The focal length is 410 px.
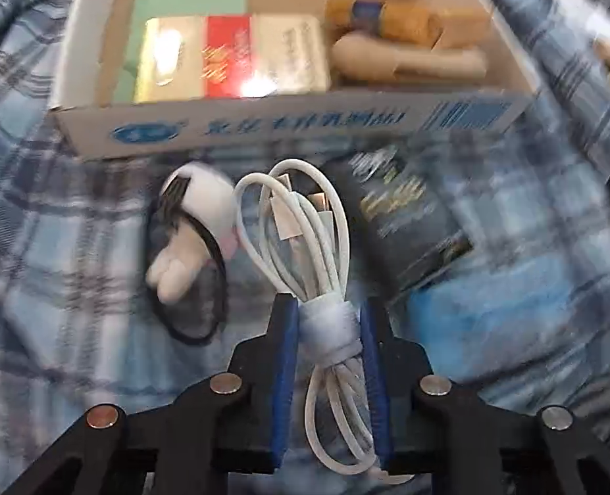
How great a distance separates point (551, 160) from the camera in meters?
0.212

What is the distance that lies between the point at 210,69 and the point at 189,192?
0.196 feet

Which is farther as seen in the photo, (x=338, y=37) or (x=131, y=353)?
(x=338, y=37)

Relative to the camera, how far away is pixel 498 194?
201 millimetres

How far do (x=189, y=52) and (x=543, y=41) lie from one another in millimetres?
236

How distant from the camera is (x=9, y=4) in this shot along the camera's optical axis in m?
0.173

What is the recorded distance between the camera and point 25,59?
0.179 m

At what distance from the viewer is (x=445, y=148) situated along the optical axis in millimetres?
205

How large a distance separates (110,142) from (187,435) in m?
0.137

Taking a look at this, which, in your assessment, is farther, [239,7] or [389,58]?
[239,7]

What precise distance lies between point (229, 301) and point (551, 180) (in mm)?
195

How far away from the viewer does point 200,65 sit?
0.161 metres

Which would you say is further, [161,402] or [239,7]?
[239,7]

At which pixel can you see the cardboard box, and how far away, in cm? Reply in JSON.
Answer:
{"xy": [299, 123], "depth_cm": 17.4}

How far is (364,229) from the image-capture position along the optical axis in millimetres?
159

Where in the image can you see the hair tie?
[191,265]

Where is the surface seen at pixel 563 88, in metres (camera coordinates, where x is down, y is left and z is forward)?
(-0.104, -0.176, 0.218)

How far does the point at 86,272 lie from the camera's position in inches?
5.87

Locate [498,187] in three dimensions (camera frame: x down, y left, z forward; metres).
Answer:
(-0.032, -0.106, 0.203)
